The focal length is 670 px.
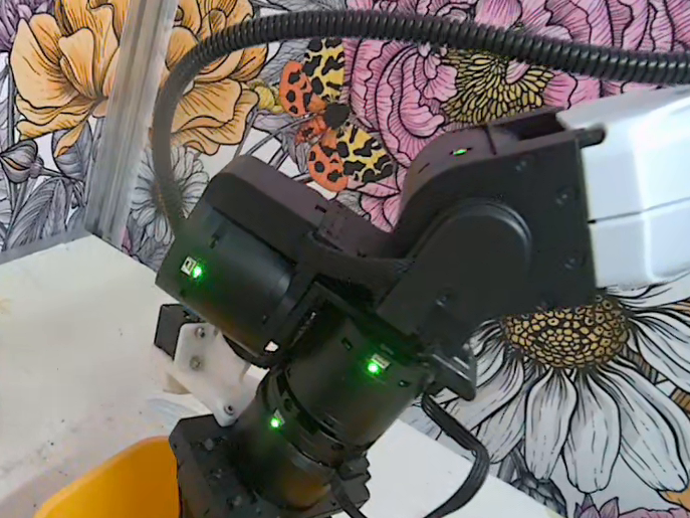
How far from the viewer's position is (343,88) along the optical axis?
2.374 ft

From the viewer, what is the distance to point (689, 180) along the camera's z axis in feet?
0.871

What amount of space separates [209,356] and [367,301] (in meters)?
0.126

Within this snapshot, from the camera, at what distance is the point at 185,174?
808 mm

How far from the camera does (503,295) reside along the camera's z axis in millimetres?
265

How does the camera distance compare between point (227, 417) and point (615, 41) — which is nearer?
point (227, 417)

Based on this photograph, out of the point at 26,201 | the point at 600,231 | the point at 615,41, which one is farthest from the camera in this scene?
the point at 26,201

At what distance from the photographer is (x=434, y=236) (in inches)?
10.21

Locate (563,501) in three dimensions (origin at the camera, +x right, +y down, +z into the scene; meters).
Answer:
(0.205, 0.227, 0.738)

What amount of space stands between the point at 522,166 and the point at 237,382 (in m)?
0.183

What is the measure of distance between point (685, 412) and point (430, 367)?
473 mm

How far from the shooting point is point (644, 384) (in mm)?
693

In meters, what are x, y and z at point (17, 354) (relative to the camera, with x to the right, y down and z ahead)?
(-0.285, 0.077, 0.539)

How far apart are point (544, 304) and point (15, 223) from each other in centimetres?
62.1

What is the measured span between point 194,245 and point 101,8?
52.8 centimetres

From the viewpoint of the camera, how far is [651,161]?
0.261m

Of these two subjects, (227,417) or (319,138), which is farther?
(319,138)

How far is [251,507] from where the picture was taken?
0.324 metres

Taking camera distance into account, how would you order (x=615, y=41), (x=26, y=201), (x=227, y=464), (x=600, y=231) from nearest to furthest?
(x=600, y=231), (x=227, y=464), (x=615, y=41), (x=26, y=201)

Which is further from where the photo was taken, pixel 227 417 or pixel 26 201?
pixel 26 201

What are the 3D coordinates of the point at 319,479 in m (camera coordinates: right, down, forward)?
(-0.014, 0.097, 0.322)

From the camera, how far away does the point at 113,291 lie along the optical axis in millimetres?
692

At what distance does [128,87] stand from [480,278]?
633 mm
